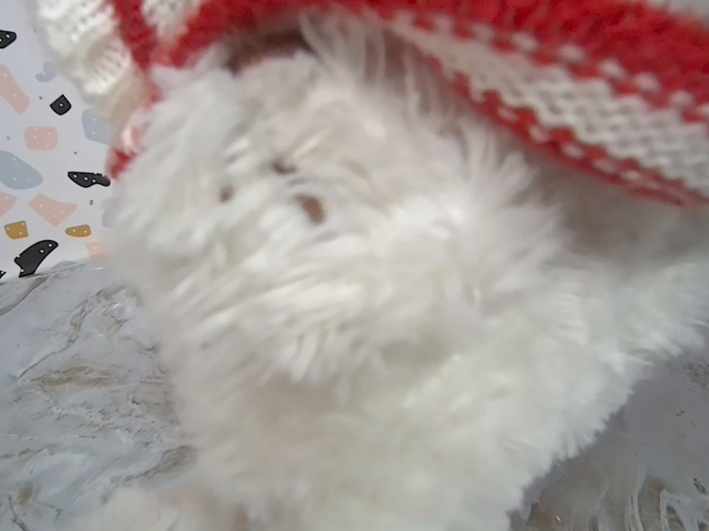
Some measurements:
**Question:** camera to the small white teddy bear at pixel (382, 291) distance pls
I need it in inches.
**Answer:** 2.4 in

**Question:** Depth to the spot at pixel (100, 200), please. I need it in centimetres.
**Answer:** 58.6 cm

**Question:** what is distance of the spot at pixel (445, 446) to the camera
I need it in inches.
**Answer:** 2.6 in

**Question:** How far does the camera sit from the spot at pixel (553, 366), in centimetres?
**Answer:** 7.0 cm

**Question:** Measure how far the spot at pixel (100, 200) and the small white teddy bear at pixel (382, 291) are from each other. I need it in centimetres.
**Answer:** 61.4 cm

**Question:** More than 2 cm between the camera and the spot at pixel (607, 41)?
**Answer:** yes

